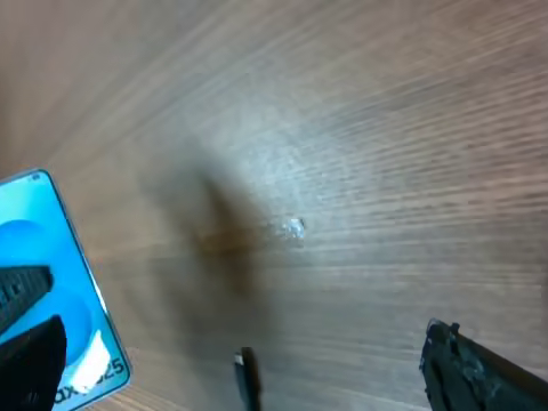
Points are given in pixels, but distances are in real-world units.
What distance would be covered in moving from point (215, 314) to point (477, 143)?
0.620ft

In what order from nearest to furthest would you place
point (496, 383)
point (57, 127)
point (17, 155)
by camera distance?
1. point (496, 383)
2. point (57, 127)
3. point (17, 155)

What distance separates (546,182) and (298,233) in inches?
4.35

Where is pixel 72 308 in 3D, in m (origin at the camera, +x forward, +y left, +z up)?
(0.208, 0.118, -0.061)

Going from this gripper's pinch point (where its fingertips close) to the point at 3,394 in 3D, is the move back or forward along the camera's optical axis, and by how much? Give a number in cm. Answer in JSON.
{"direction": "back", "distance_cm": 2.7}

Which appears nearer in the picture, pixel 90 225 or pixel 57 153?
pixel 90 225

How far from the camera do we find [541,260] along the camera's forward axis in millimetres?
141

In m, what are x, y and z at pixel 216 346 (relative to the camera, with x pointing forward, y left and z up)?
(0.257, 0.041, -0.099)

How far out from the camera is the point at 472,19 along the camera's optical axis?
0.489 feet

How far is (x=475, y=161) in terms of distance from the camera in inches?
5.97

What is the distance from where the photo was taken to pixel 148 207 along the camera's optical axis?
0.30m

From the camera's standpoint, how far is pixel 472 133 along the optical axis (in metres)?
0.15

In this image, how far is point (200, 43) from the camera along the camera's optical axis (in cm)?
24.8

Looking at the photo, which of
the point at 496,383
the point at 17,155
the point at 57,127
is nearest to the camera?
the point at 496,383

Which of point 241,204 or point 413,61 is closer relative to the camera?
point 413,61

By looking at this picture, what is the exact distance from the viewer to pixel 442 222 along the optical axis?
0.16 metres

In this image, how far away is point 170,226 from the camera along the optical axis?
283 millimetres

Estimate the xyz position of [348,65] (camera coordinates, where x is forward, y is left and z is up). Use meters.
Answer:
(0.182, -0.036, 0.068)

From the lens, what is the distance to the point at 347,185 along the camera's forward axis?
187mm

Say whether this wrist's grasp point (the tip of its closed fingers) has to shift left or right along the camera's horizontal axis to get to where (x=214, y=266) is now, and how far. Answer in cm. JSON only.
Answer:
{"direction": "left", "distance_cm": 3.4}

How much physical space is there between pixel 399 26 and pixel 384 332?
140mm

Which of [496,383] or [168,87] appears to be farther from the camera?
[168,87]

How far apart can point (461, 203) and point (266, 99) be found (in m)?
0.12

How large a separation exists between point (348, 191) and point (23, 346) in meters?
0.15

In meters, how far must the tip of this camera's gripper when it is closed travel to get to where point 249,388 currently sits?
0.16

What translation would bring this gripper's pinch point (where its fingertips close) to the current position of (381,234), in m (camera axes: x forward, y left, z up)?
(0.083, -0.058, 0.021)

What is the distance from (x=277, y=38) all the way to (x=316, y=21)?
0.084ft
